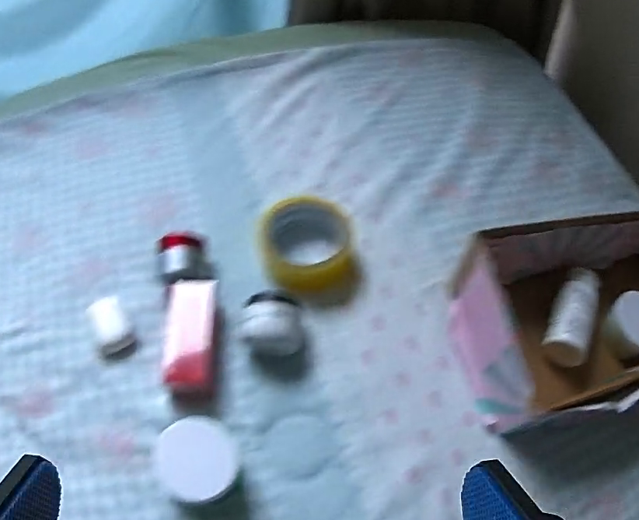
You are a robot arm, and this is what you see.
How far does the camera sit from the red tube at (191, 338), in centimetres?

~41.7 cm

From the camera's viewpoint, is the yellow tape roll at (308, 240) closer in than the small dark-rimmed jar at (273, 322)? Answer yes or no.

No

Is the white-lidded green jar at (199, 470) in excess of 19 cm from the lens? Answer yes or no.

Yes

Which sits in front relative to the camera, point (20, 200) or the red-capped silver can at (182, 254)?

The red-capped silver can at (182, 254)

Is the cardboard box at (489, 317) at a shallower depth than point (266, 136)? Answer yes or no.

Yes

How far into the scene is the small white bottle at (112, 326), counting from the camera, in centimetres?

~43.6 cm

